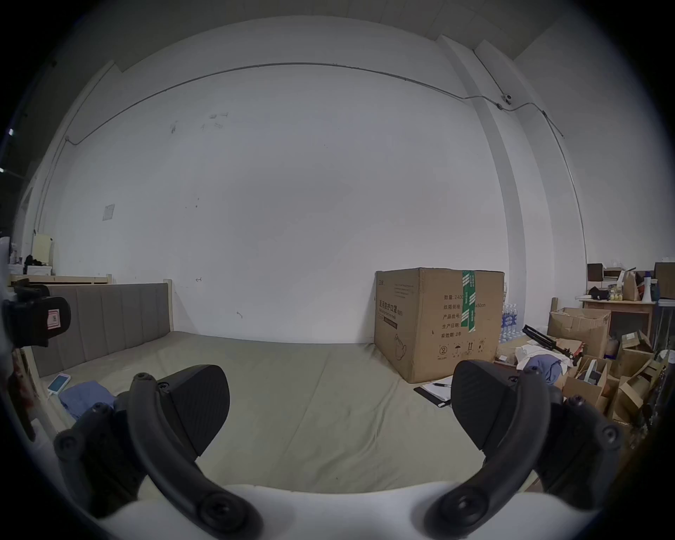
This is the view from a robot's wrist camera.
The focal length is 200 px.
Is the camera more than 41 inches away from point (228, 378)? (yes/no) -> no
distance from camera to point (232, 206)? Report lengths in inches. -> approx. 49.1 inches
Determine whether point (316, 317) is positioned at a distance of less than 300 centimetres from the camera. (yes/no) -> yes
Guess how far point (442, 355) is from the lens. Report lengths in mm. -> approx. 742 millimetres
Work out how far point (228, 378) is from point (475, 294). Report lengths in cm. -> approx. 113.0 centimetres
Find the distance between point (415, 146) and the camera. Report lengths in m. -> approx. 1.450 metres
